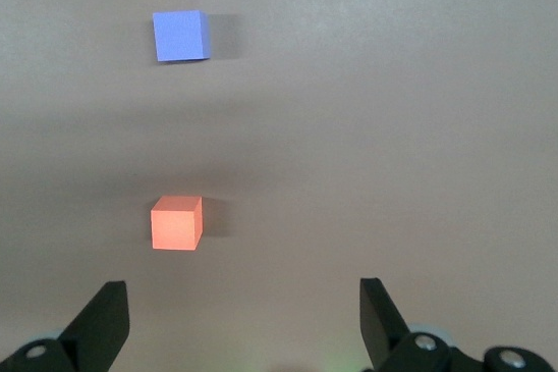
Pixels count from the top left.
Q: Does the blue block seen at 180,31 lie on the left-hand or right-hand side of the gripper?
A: left
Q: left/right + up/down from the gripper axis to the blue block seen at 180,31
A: left: 9.9 centimeters, up: 16.0 centimeters
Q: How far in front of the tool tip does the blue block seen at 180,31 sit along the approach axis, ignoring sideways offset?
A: 35.4 centimeters
